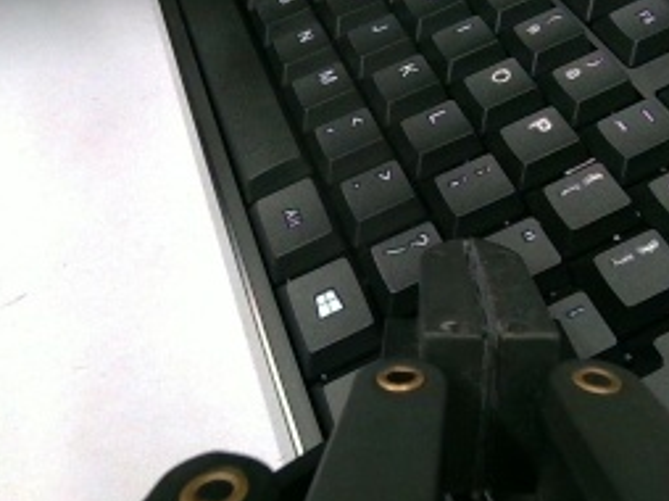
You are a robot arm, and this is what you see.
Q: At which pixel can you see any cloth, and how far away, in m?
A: not in view
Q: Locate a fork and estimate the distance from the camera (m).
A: not in view
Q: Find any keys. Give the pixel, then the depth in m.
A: 483,112, 0.135 m
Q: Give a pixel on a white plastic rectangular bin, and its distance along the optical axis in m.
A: not in view
